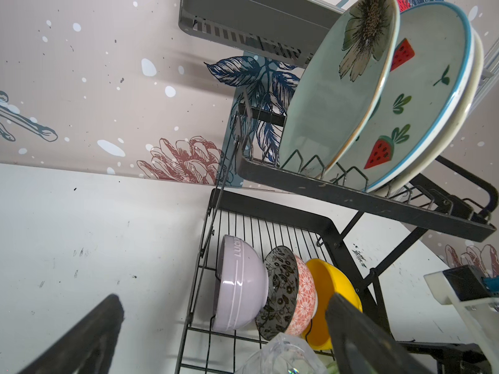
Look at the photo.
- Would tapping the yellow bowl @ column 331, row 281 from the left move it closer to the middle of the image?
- no
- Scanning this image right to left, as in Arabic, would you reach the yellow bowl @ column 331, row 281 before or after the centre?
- before
